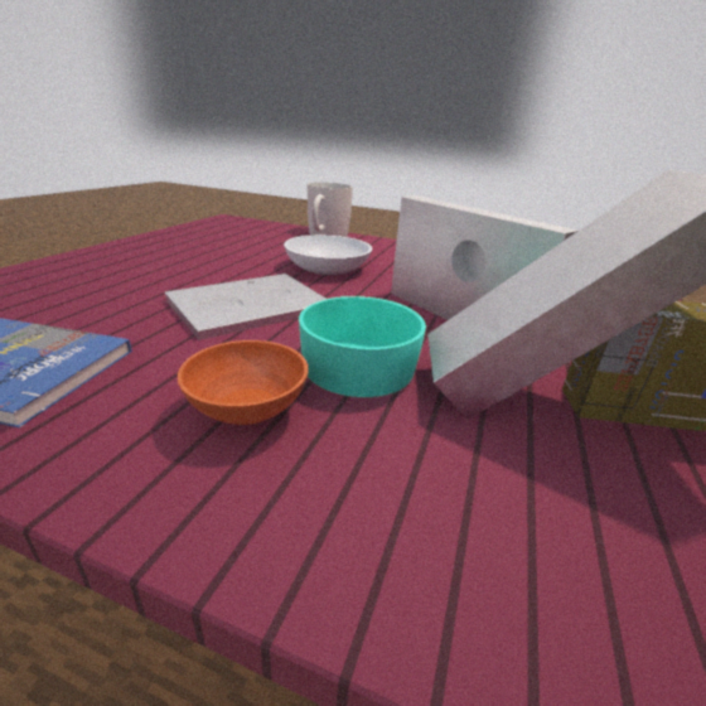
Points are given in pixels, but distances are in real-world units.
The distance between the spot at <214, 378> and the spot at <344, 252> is 16.3 inches.
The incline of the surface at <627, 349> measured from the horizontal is 90 degrees.
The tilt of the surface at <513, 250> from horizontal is 90 degrees.
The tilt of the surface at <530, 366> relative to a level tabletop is 90 degrees.
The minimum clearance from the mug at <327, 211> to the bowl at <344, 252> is 3.4 inches.
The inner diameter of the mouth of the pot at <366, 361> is 4.2 inches.
